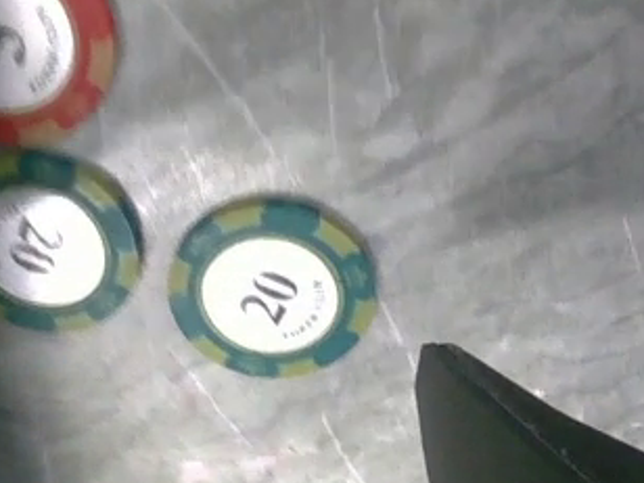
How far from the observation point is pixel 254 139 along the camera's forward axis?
162 mm

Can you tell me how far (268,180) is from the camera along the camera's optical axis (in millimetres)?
167

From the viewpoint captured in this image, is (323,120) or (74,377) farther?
(74,377)

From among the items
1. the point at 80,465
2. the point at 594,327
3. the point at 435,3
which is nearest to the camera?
the point at 435,3

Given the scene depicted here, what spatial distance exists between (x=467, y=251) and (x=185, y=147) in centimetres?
5.6

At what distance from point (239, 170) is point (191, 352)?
0.044 m

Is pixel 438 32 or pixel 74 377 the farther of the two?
pixel 74 377

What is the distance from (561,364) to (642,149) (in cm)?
4.8

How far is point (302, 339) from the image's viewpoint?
18.4cm

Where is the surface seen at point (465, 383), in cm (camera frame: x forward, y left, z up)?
(12.4, -1.9, -1.9)

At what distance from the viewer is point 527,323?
182 millimetres

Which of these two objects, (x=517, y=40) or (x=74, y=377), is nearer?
(x=517, y=40)

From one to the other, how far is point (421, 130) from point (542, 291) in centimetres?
4.1

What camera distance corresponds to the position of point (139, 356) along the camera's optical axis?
0.617ft

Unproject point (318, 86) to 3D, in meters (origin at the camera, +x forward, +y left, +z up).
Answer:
(0.157, 0.001, 0.027)

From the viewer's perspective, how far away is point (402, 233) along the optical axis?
172 mm

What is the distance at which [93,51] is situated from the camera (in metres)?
0.151

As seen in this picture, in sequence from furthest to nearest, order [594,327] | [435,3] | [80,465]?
[80,465]
[594,327]
[435,3]

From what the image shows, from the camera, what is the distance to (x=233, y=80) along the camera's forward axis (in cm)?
15.7

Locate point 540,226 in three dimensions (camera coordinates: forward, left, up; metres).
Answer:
(0.171, -0.039, 0.003)

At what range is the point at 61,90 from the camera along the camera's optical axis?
155 millimetres

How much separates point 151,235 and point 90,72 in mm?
35
